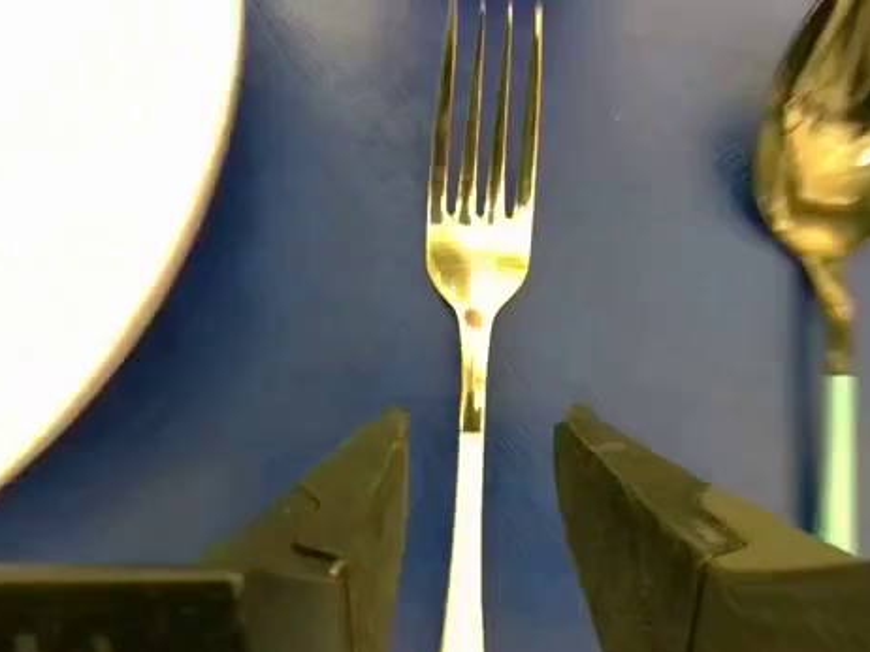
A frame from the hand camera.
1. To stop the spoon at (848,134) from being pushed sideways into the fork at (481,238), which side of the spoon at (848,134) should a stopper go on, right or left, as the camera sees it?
left
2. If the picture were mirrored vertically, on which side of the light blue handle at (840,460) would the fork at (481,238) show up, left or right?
left
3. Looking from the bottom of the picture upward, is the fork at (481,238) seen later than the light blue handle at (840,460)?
yes
